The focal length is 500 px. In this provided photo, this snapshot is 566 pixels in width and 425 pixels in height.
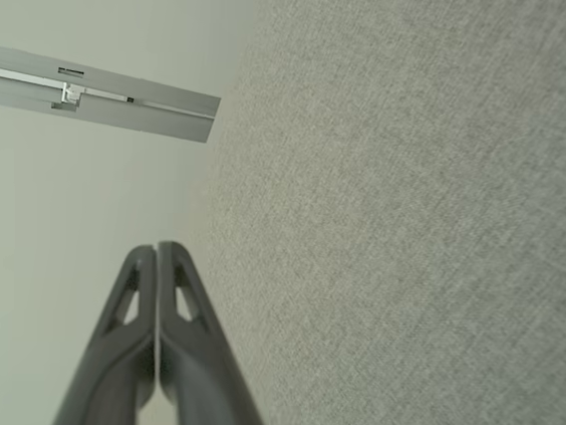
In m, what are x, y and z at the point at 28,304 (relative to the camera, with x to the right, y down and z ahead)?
(-0.458, 0.172, 0.826)

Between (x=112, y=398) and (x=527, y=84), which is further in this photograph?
(x=527, y=84)

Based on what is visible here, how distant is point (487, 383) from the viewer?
0.550 feet

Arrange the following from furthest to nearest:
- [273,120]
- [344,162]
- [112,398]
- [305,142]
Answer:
[273,120], [305,142], [344,162], [112,398]

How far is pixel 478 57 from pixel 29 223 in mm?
727

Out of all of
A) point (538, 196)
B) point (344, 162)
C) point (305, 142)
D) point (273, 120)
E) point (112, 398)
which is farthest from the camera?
point (273, 120)

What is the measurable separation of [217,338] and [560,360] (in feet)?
0.365

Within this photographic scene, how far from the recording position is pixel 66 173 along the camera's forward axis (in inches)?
28.16

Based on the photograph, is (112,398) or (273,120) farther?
(273,120)

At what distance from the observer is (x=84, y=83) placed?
2.153 ft

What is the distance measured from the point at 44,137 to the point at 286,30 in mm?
495

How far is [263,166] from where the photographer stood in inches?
12.12

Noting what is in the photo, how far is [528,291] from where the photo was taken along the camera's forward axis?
162 millimetres

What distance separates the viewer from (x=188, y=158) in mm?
771

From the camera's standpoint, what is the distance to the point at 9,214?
719 millimetres

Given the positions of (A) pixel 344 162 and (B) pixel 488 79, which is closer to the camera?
(B) pixel 488 79

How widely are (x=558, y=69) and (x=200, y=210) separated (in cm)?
27.5

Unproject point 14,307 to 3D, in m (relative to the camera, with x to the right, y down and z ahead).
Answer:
(-0.483, 0.178, 0.819)

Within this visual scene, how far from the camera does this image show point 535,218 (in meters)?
0.164

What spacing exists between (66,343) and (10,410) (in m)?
0.247

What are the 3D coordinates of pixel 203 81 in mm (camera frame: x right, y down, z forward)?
(-113, -190, 718)

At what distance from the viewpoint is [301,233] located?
0.258m

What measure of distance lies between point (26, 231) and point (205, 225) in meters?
0.514
